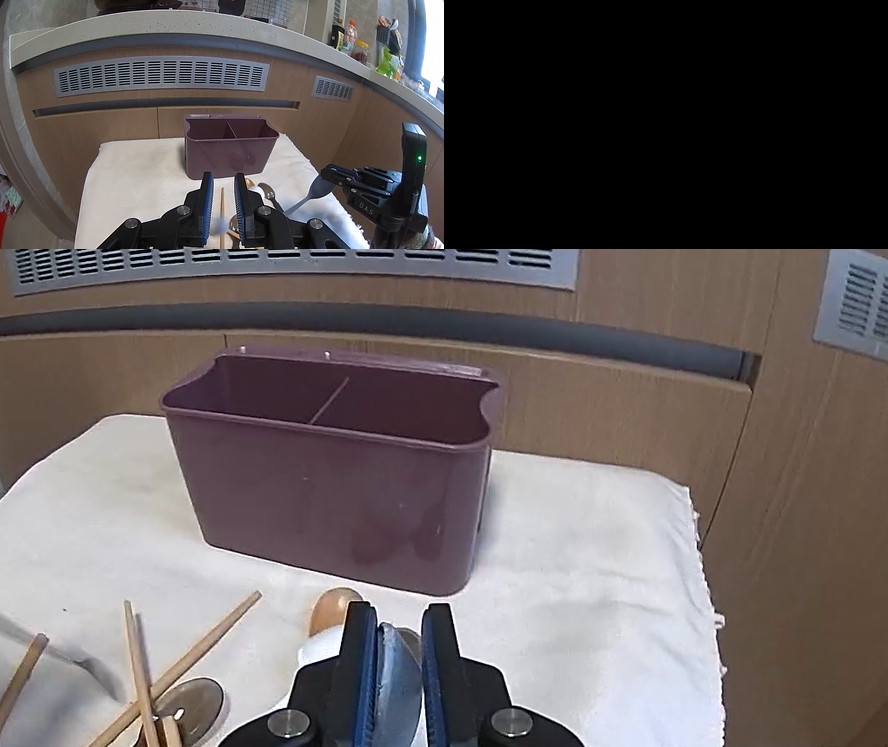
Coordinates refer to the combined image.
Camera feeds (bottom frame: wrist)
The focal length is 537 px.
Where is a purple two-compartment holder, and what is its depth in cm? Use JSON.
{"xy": [333, 473], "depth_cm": 27.0}
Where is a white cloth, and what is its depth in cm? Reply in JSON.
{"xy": [575, 586], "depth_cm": 29.6}
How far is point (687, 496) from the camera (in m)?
0.371
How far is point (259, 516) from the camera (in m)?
0.306
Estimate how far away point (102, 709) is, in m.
0.233
